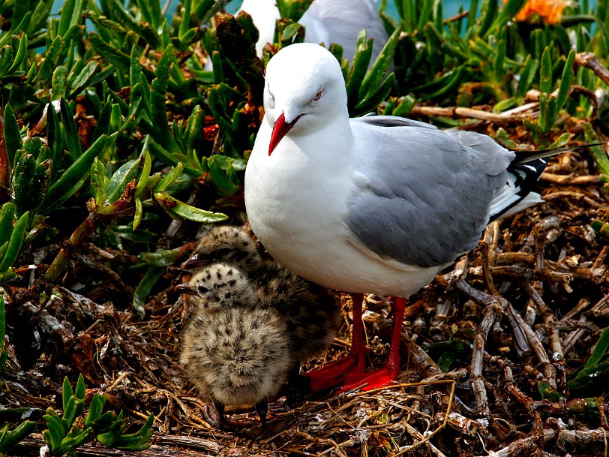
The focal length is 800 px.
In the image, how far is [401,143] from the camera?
3.55 metres

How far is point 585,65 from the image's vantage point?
478 centimetres

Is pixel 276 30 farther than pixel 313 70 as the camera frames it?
Yes

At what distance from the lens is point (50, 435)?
8.91 feet

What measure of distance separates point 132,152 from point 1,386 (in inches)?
63.4

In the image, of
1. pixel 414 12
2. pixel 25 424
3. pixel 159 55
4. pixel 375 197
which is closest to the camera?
pixel 25 424

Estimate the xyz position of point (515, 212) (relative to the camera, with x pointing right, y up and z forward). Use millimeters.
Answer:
(1081, 81, 4103)

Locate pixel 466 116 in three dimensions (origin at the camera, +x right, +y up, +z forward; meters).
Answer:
(1.02, 0.70, 5.02)

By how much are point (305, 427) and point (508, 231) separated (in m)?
1.90

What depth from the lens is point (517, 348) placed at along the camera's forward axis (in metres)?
3.88

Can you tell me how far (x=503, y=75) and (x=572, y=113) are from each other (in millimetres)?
503

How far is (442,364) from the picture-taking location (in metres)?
3.92

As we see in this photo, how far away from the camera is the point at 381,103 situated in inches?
188

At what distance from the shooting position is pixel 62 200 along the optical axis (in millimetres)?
3532

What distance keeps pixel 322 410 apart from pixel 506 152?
1612mm

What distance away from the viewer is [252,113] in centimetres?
425

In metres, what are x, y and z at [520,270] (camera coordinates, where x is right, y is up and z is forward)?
(1.12, -0.22, 4.18)

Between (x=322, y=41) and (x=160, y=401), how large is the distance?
8.78 ft

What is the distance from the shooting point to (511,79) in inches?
207

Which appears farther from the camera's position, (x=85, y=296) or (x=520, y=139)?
(x=520, y=139)

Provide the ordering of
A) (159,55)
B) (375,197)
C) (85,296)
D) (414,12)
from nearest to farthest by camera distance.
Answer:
(375,197), (85,296), (159,55), (414,12)

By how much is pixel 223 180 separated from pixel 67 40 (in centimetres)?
123

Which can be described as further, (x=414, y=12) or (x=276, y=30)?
(x=414, y=12)
